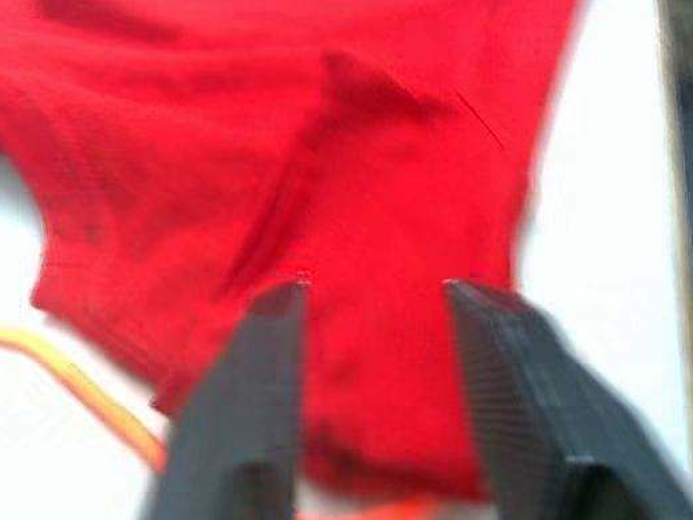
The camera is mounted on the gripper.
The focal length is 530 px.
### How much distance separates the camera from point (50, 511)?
12.3 centimeters

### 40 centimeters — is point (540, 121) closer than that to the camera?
yes

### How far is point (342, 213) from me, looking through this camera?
15.4 centimeters

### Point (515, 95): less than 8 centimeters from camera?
no

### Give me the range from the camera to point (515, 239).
15.3 centimeters

